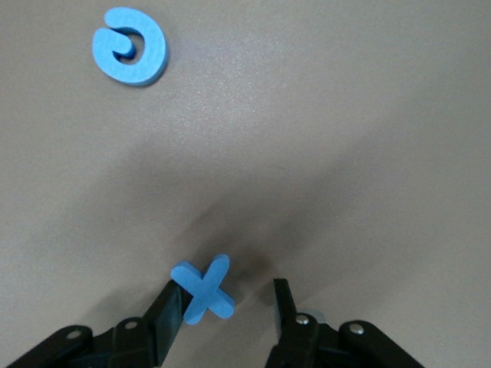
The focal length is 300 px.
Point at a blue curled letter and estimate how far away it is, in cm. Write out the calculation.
Pixel: (111, 44)
Edges: (115, 79), (147, 15)
Apparent span = √((147 − 115)² + (79 − 15)²) = 72 px
Real span ≈ 3.0 cm
Distance from the camera = focal length × real span / apparent span = 300 × 3.0 / 72 = 12.5 cm
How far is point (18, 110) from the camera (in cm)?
13.4
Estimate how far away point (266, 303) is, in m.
0.15
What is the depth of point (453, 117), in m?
0.15
